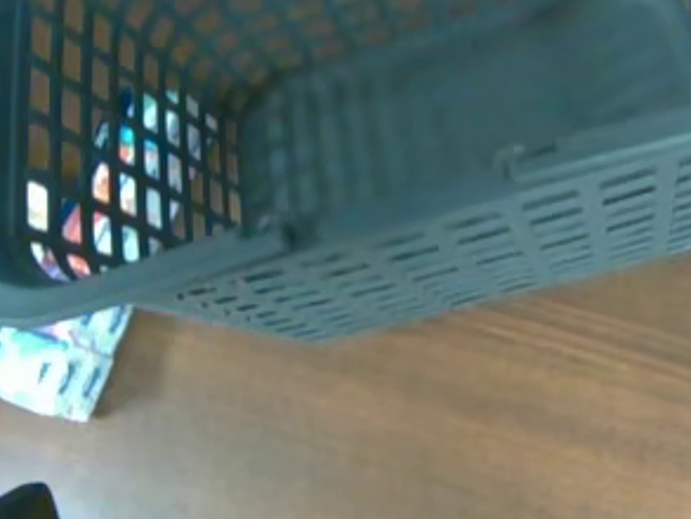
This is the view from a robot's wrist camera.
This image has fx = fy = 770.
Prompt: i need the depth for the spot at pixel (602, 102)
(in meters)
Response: 0.542 metres.

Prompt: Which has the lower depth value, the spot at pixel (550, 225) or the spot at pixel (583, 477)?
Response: The spot at pixel (550, 225).

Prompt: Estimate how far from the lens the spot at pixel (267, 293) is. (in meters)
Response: 0.380 metres.

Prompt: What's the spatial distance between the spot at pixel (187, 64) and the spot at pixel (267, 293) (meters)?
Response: 0.268 metres.

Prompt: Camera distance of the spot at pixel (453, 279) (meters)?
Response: 0.434 metres.

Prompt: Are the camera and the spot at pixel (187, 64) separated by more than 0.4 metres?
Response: Yes.

